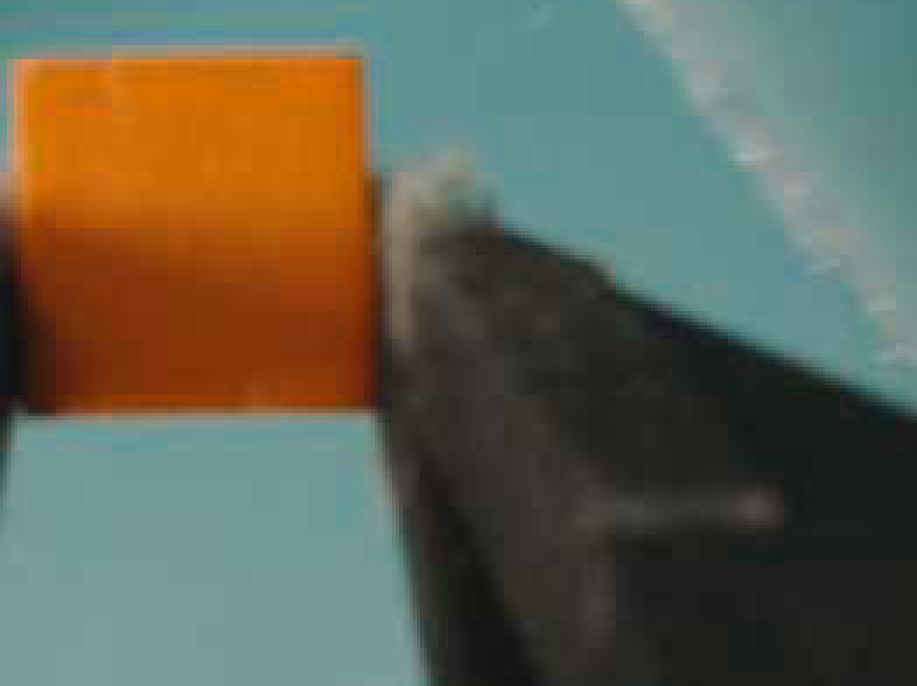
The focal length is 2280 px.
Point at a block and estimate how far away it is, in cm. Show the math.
Position in the image: (190, 225)
Edge pixels: (192, 54), (192, 414)
Size in pixels = 414 − 54 = 360 px
Real size ≈ 2.4 cm
Depth = focal length × real size ÷ size in pixels = 2280 × 2.4 ÷ 360 = 15.2 cm
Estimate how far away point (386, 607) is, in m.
0.31
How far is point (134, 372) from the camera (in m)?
0.15
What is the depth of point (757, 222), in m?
0.32
